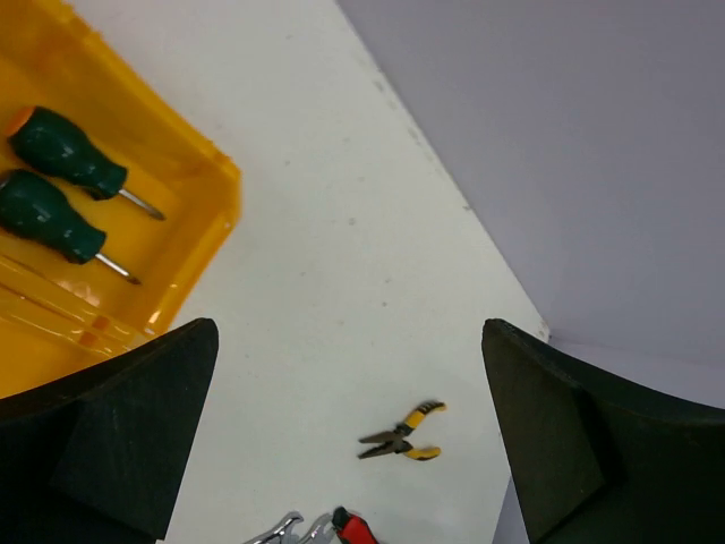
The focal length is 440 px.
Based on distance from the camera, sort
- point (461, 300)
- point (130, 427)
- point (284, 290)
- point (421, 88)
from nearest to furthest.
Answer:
point (130, 427) → point (284, 290) → point (421, 88) → point (461, 300)

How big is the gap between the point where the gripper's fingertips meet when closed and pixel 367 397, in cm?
36.7

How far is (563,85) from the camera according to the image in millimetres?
412

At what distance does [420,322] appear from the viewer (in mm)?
565

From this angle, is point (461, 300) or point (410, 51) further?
point (461, 300)

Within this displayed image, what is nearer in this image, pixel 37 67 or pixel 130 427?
pixel 130 427

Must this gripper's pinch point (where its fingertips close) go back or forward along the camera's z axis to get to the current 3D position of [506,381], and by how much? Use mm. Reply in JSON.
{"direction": "back", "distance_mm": 25}

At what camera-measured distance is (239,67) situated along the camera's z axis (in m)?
0.349

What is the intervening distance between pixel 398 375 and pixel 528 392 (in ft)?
1.440

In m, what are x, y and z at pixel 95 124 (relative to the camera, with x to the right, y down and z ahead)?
(-0.159, -0.091, 0.258)

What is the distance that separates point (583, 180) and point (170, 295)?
1.510ft

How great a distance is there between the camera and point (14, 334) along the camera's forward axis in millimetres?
251

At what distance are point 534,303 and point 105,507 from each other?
2.777 ft

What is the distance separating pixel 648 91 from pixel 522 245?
0.320 metres

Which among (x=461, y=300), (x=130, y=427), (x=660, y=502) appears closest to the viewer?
(x=660, y=502)

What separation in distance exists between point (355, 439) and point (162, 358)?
0.410m

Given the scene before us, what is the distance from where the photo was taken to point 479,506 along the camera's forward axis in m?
0.740

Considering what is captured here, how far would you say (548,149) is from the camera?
19.25 inches

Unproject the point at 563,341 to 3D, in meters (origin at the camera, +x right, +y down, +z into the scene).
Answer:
(0.428, 0.138, 0.951)

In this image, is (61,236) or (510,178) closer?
(61,236)

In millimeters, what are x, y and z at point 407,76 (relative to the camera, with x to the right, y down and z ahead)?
(45, -216, 474)

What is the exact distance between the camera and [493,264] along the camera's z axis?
70.7 cm

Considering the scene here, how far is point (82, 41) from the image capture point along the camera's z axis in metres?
0.204

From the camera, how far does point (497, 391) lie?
0.134 m

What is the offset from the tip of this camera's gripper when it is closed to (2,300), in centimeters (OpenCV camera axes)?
(-15.0, -0.6, 3.8)

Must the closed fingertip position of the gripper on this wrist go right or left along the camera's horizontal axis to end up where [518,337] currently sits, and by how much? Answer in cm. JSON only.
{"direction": "right", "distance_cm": 4.7}

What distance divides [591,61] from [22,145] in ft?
1.391
